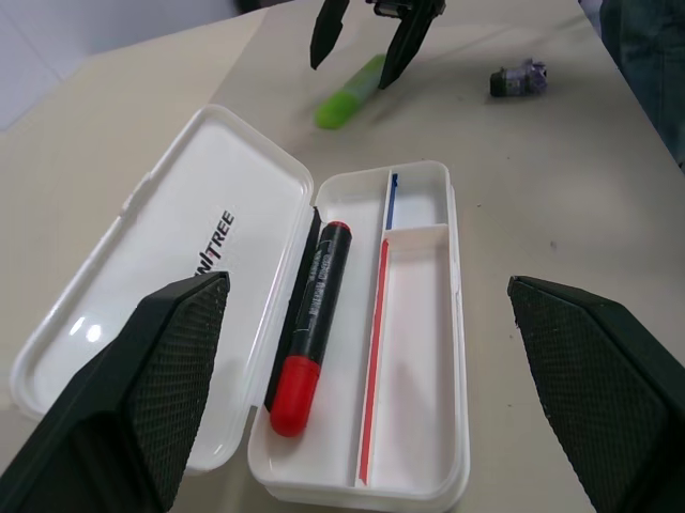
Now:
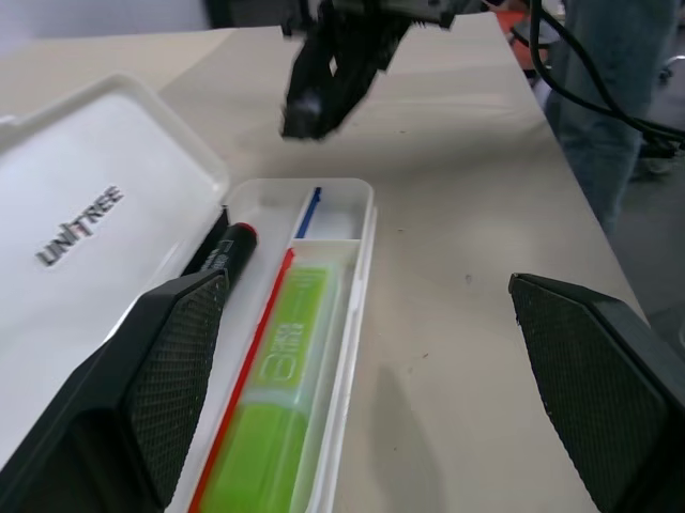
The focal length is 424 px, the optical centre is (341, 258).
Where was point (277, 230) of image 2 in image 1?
[366, 222]
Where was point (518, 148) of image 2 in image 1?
[585, 95]
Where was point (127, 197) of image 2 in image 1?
[237, 217]
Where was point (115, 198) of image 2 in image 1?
[229, 221]
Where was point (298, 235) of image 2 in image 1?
[387, 225]
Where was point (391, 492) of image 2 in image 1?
[516, 444]
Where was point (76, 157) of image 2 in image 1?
[195, 192]
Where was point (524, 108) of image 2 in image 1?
[586, 47]
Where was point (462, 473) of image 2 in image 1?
hidden
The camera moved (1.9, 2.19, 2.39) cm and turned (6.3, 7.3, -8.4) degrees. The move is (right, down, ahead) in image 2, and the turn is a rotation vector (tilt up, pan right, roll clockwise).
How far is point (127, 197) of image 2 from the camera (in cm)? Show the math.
In image 1: (237, 217)
Lens distortion: small
With the camera's turn undone = (237, 217) rotated by (-6.3, -7.3, 8.4) degrees = (183, 244)
Parallax in x = 183 - 127 = 56 px
Pixels from centre = 183 - 341 = -158 px
Depth = (focal length * move right - pixels from centre * move ahead) / parallax = (424 * 1.9 - (-158) * 2.39) / 56 = (805.6 - (-377.62)) / 56 = 1183.22 / 56 = 21.1 cm
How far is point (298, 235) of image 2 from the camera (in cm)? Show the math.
In image 1: (387, 225)
Lens distortion: small
With the camera's turn undone = (387, 225) rotated by (-6.3, -7.3, 8.4) degrees = (334, 275)
Parallax in y = 275 - 235 = 40 px
Pixels from centre = 275 - 258 = 17 px
Depth = (focal length * move down - pixels from centre * move ahead) / parallax = (424 * 2.19 - 17 * 2.39) / 40 = (928.56 - 40.63) / 40 = 887.93 / 40 = 22.2 cm
